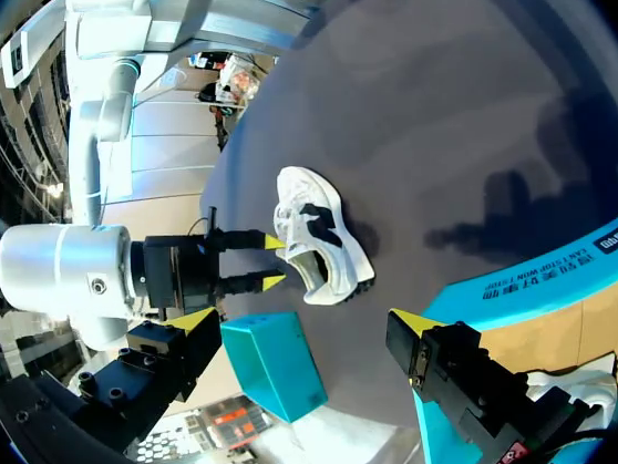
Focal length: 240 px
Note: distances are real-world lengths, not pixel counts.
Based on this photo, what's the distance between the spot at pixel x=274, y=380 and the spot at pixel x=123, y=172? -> 204.5 cm
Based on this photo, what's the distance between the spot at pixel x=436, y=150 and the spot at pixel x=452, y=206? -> 8.2 cm
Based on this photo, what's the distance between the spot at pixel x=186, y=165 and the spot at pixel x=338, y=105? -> 246.3 cm
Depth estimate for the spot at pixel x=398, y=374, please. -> 37.6 cm
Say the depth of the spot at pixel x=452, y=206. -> 28.0 cm
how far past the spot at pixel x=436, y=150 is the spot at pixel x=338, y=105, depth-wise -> 11.8 cm
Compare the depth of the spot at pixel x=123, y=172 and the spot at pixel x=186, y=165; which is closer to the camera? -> the spot at pixel x=123, y=172
